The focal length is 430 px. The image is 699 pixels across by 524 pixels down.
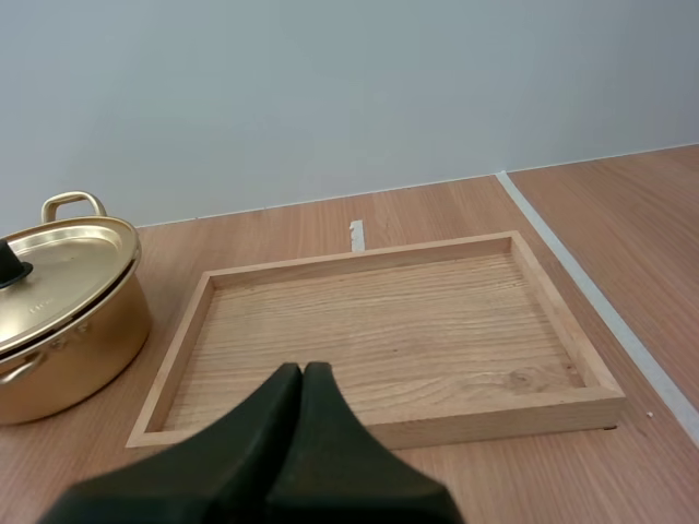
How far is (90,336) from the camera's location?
26.7 centimetres

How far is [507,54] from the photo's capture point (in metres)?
0.395

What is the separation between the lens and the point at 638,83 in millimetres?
416

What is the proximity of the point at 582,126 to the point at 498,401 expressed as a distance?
0.355 metres

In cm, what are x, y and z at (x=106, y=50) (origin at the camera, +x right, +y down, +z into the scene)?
(-22.3, -19.6, 38.0)

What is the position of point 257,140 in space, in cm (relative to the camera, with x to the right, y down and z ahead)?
(-9.8, -13.1, 43.8)

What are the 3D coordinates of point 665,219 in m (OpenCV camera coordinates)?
(0.267, -0.040, 0.357)

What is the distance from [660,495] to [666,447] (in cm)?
2.7

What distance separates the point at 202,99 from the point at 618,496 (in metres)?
0.437

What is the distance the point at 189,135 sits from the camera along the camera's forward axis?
432 millimetres

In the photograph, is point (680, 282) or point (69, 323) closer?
point (69, 323)

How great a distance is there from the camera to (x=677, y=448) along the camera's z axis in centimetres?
20.5

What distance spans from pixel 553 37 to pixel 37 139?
51.5cm

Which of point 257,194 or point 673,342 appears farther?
point 257,194

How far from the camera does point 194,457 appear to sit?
62 millimetres

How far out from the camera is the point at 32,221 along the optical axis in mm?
486

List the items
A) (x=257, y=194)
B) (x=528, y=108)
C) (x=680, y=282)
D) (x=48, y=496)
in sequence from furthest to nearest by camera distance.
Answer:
1. (x=257, y=194)
2. (x=528, y=108)
3. (x=680, y=282)
4. (x=48, y=496)

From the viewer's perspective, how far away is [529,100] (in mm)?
423

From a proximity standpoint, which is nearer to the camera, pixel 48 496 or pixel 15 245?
pixel 48 496

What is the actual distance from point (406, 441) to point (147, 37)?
1.297 ft

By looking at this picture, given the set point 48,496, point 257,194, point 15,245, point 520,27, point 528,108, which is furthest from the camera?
point 257,194

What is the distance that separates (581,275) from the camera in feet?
1.039

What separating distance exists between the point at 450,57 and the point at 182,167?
29.4 centimetres
